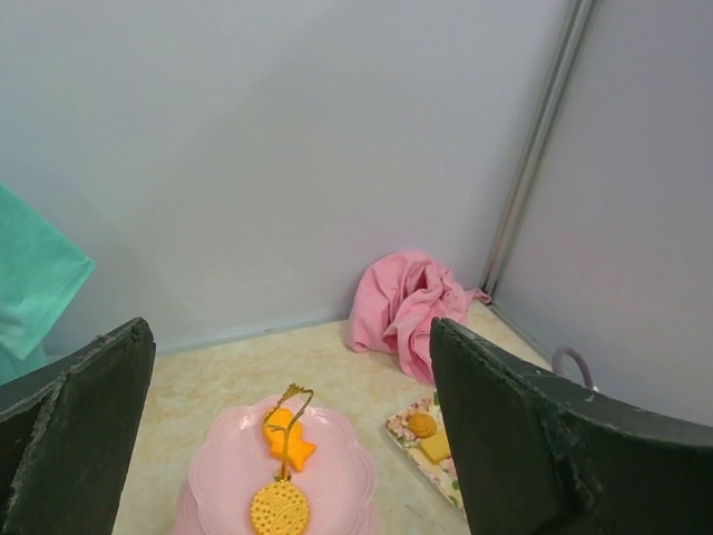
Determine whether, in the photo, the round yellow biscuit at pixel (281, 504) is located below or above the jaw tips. below
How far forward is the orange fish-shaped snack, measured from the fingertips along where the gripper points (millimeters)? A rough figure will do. 67 millimeters
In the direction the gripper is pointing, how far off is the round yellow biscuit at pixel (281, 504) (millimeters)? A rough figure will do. 20 millimeters
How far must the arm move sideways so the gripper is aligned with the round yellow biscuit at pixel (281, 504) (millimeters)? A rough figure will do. 8 millimeters left
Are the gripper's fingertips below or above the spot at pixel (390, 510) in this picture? above
